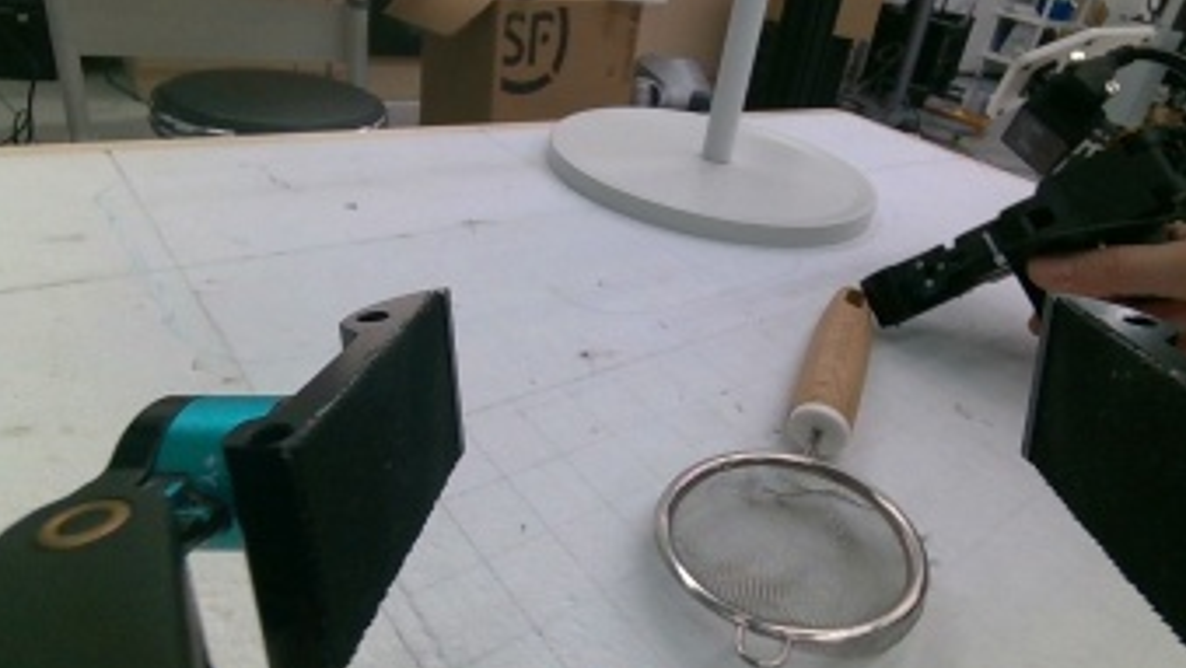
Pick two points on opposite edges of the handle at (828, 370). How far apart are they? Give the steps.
True size ≈ 2.2 cm
Edge pixels: (806, 364), (863, 380)
Size in pixels = √((863 - 806)² + (380 - 364)²) = 59 px
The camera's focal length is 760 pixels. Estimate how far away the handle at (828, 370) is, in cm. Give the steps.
Depth = focal length × true size / size in pixels = 760 × 2.2 / 59 = 28.3 cm
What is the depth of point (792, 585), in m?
0.20
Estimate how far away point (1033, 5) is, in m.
4.72
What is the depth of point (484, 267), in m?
0.33
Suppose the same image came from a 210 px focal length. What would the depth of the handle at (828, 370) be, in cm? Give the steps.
Depth = focal length × true size / size in pixels = 210 × 2.2 / 59 = 7.8 cm
